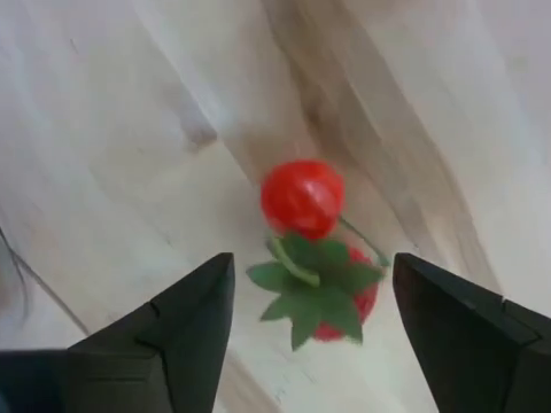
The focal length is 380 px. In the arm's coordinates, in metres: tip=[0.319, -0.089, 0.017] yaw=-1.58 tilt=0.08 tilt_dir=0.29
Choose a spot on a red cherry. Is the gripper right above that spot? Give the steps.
Red cherry: at (302, 196)
Going straight down, the gripper lands at: (323, 260)
Gap right in the image ≈ -0.007 m
Gap up in the image ≈ 0.021 m
Image right, in the arm's axes = (cos(yaw), sin(yaw)) = (cos(-1.58), sin(-1.58)) = (-0.009, -1.000)
Image up, in the arm's axes = (-sin(yaw), cos(yaw)) = (1.000, -0.009)
Move = gap right · image right + gap up · image up = -0.007 · (-0.009, -1.000) + 0.021 · (1.000, -0.009) = (0.021, 0.007) m
New position = tip + move = (0.319, -0.089) + (0.021, 0.007) = (0.340, -0.082) m
Distance to move = √(0.021² + 0.007²) = 0.022 m
Lined up (within 0.02 m)? 0.022 ≥ 0.02, so no
